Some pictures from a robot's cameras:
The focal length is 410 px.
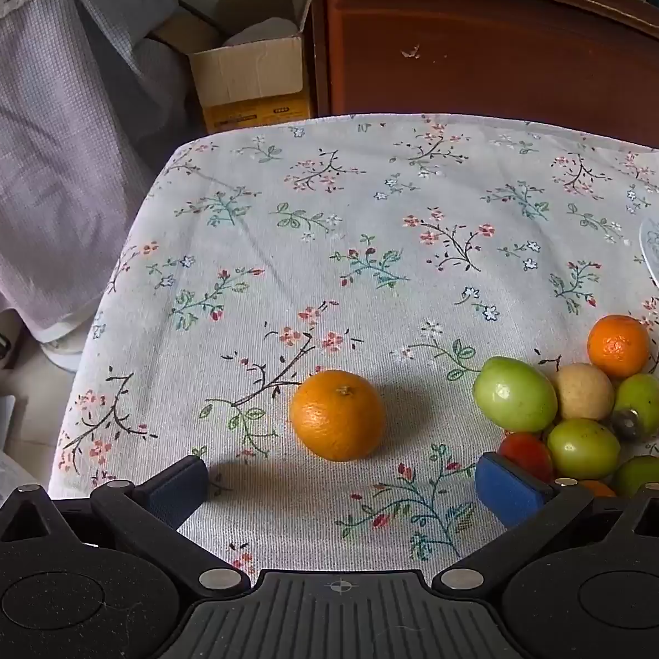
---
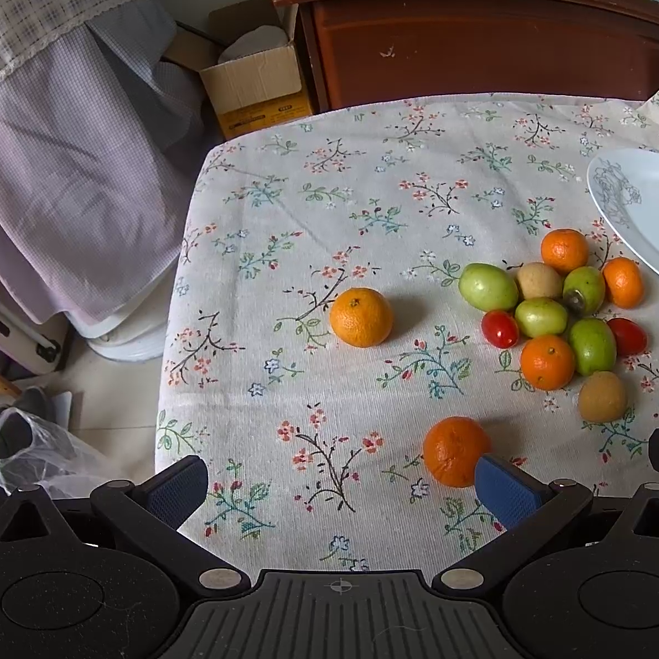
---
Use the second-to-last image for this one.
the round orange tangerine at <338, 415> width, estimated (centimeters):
3
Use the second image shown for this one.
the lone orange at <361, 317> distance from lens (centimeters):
22
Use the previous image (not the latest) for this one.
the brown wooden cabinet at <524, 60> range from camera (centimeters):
25
